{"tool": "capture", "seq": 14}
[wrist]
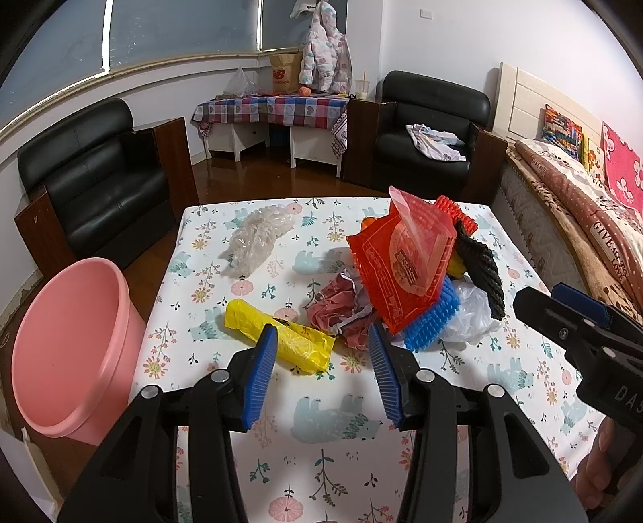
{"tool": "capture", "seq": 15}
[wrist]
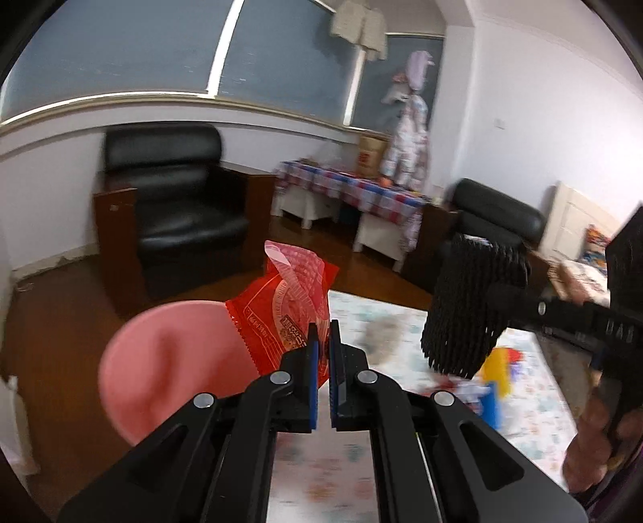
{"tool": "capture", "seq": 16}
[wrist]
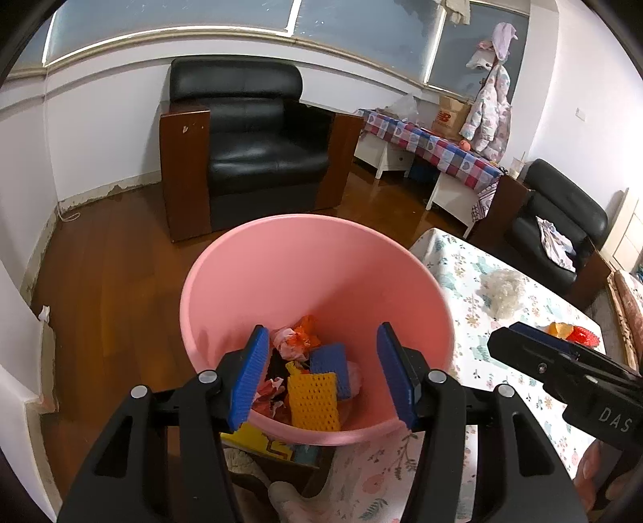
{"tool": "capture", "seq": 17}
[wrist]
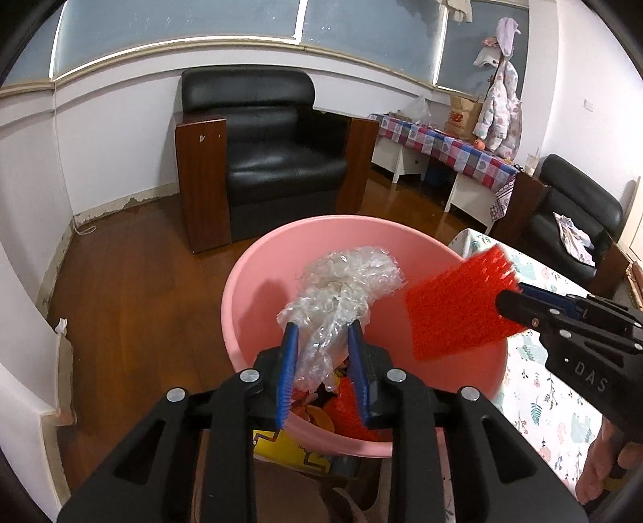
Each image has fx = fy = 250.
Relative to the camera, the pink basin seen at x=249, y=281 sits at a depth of 187 mm.
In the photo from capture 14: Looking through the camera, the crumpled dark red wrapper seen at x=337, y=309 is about 201 mm away.
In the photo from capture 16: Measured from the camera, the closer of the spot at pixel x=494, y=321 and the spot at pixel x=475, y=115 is the spot at pixel x=494, y=321.
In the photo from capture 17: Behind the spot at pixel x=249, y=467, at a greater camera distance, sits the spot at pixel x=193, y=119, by 650 mm.
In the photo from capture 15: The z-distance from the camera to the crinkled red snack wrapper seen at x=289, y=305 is 134 mm.
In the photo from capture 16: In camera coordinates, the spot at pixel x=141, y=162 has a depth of 1132 mm.
